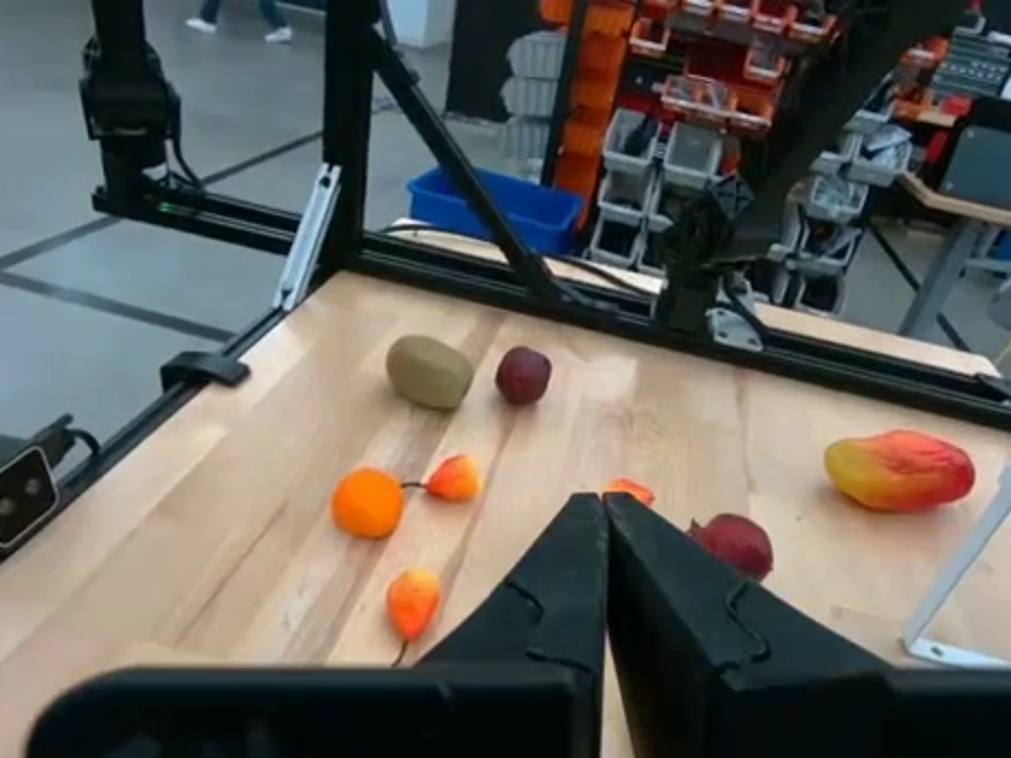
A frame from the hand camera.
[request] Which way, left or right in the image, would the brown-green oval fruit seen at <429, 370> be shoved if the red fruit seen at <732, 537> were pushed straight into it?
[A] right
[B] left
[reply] B
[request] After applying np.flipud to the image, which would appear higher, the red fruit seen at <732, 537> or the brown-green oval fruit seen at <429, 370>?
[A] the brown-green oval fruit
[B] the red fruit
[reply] B
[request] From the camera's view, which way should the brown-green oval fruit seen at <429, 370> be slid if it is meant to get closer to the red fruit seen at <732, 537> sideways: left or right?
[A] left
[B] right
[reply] B
